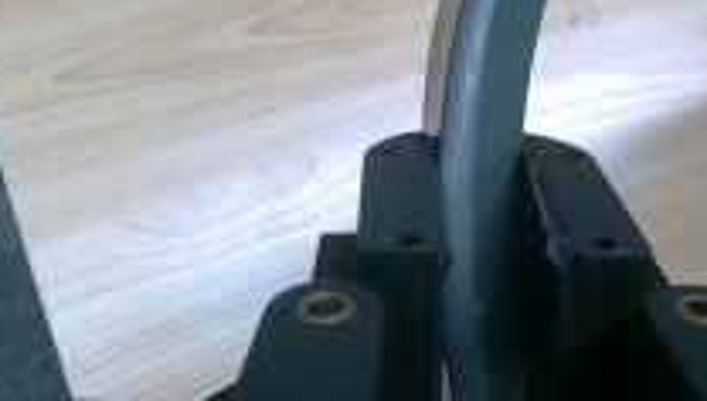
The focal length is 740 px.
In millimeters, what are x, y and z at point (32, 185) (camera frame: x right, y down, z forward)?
(-116, -5, 280)

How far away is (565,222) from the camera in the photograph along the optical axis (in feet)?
0.27

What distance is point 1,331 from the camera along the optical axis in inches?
34.13

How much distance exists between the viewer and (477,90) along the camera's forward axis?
3.77 inches

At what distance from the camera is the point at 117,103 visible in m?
0.29

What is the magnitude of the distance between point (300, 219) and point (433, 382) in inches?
8.05

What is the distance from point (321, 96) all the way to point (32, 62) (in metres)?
0.11

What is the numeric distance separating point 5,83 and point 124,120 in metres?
0.04

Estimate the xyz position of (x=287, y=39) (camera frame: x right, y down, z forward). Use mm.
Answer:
(-26, -66, 307)

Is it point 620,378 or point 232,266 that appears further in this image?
point 232,266

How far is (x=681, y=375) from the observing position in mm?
64

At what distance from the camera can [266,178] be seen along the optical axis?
290mm

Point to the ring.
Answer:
[494, 22]

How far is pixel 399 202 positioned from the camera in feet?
0.29

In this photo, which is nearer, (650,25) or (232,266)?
(232,266)

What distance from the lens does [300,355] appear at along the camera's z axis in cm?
6.9

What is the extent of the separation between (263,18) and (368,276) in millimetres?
246
